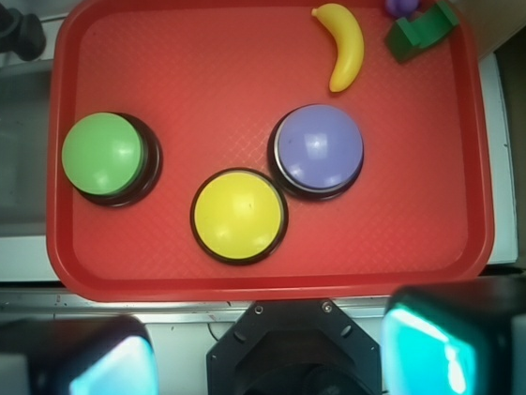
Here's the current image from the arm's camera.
Input: From where this photo was taken, how far away is the yellow button? Give it in m. Just the number.
Output: 0.24
Input: Looking at the yellow button, how wide is it? Give it in m. Just the number.
Output: 0.08
